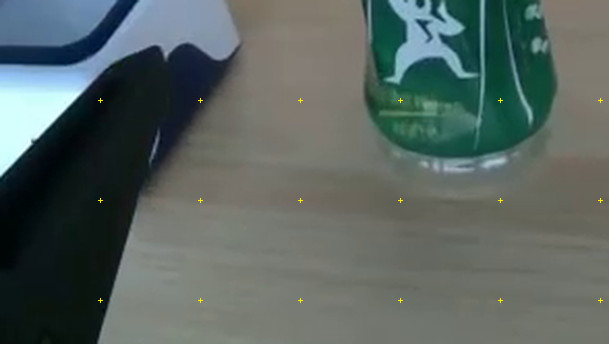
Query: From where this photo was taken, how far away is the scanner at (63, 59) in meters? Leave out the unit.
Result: 0.247
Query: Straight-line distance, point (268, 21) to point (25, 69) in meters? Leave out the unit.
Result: 0.123
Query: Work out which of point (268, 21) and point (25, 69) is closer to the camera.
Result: point (25, 69)
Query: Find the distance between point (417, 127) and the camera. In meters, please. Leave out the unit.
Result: 0.218
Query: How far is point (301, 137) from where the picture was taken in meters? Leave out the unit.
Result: 0.258
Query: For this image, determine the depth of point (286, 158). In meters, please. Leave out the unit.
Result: 0.252
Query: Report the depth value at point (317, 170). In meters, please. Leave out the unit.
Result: 0.244
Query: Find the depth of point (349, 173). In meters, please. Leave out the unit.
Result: 0.239
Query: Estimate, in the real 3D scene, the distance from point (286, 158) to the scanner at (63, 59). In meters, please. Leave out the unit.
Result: 0.086
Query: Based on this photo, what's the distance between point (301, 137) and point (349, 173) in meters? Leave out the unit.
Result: 0.029
